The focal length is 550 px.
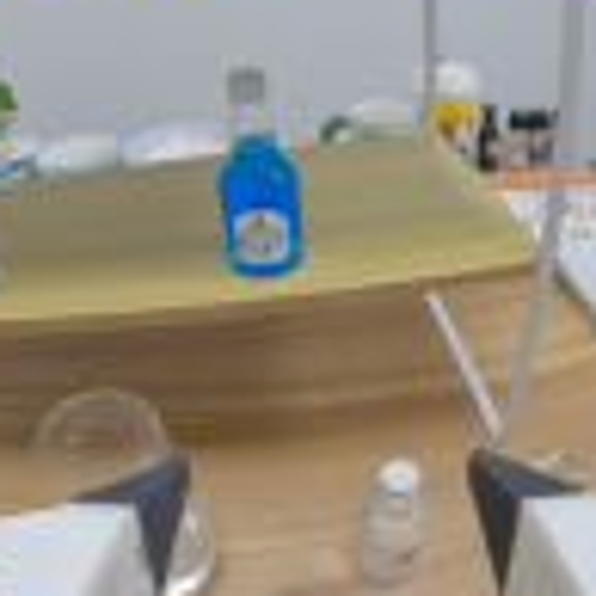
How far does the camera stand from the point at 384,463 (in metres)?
0.358

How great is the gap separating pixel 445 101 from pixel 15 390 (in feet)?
1.956

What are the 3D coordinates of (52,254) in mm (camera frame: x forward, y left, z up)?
(305, 151, 22)

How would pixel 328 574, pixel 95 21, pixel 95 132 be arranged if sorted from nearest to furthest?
pixel 328 574 < pixel 95 21 < pixel 95 132

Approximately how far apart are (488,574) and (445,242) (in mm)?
204

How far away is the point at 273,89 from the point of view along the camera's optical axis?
6.433 feet

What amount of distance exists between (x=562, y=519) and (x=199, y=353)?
0.405 m

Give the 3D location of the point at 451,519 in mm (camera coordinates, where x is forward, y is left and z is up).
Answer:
(316, -96, -146)

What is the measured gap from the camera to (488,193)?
0.326m

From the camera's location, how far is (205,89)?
6.349 feet

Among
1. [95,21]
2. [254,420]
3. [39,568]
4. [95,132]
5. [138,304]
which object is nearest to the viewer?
[39,568]

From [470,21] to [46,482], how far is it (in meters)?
2.155

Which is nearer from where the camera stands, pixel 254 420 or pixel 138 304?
pixel 138 304

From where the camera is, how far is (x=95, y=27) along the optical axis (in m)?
1.743

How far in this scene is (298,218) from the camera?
264 millimetres

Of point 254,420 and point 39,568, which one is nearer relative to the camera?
point 39,568

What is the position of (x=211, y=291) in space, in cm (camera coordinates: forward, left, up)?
(26.5, 4.3, 0.2)

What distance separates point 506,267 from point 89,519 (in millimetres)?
234

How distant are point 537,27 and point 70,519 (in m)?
2.352

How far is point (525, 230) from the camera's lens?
0.946ft

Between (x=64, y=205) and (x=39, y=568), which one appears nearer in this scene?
(x=39, y=568)

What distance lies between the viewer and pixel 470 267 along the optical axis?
10.40 inches

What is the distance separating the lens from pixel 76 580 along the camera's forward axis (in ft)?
0.234
